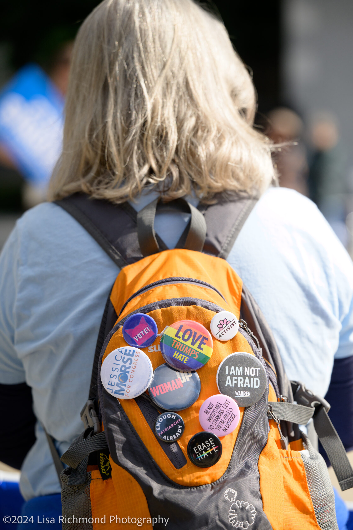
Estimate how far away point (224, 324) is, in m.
1.38
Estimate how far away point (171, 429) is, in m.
1.35
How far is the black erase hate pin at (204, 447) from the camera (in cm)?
133.9
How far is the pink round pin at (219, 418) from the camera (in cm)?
135.1
